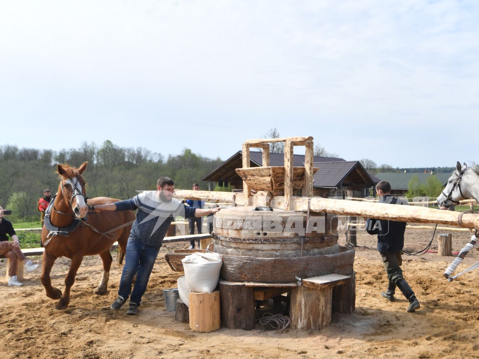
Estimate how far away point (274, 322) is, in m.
5.262
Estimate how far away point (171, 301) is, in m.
5.789
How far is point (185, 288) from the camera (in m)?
5.258
